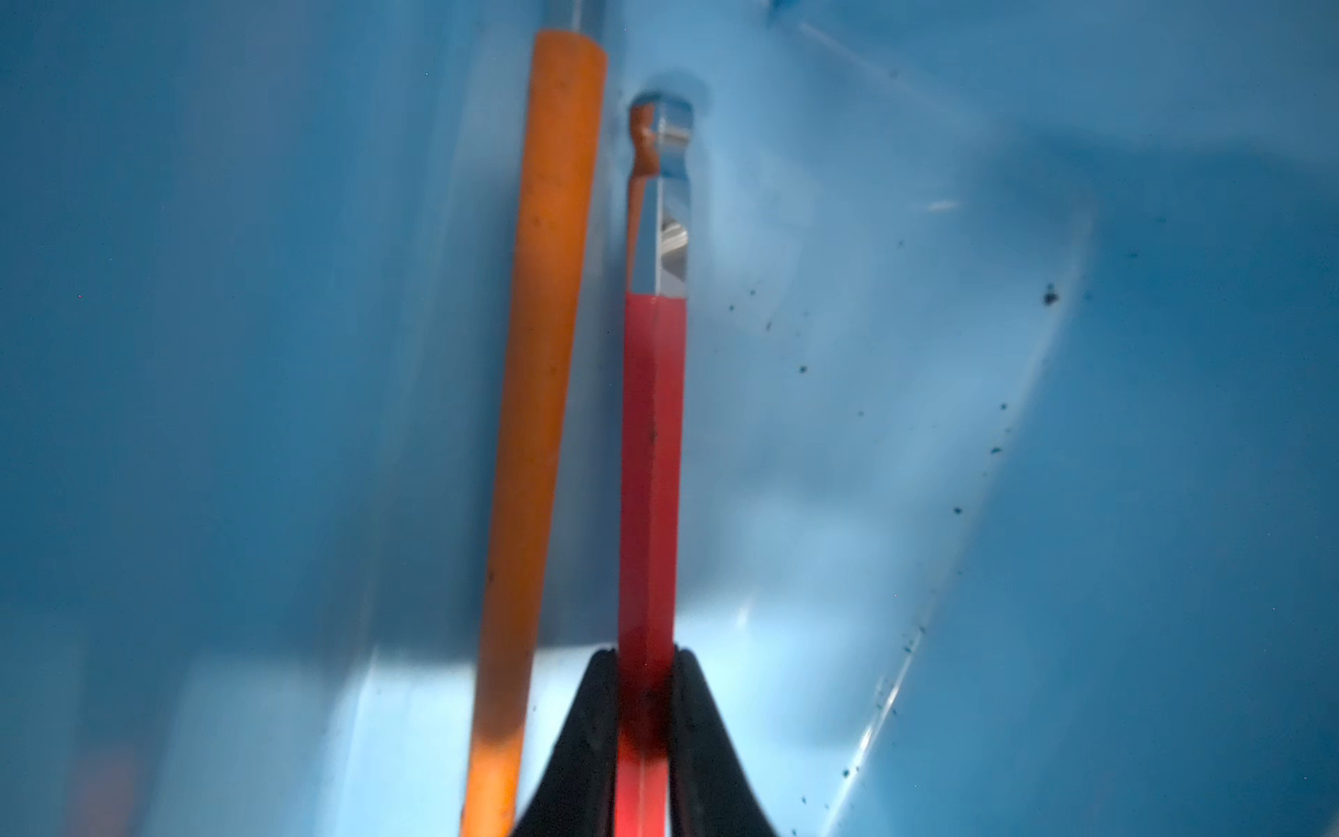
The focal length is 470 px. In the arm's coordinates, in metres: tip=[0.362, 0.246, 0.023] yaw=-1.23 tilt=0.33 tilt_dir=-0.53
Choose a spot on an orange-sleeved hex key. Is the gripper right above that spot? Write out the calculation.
Orange-sleeved hex key: pixel (565, 106)
Going straight down, the gripper lands at: (641, 676)
Error right in the picture ≈ -0.011 m
Error up in the picture ≈ 0.095 m
Picture right, in the arm's axes = (cos(yaw), sin(yaw)) = (cos(-1.23), sin(-1.23)) = (0.334, -0.942)
Picture up, in the arm's axes = (-sin(yaw), cos(yaw)) = (0.942, 0.334)
Move = error right * picture right + error up * picture up = -0.011 * (0.334, -0.942) + 0.095 * (0.942, 0.334) = (0.086, 0.042) m
Goal = tip + move = (0.362, 0.246) + (0.086, 0.042) = (0.448, 0.288) m
Distance to move = sqrt(0.086^2 + 0.042^2) = 0.096 m
Lined up (within 0.02 m)? 0.096 >= 0.02, so no
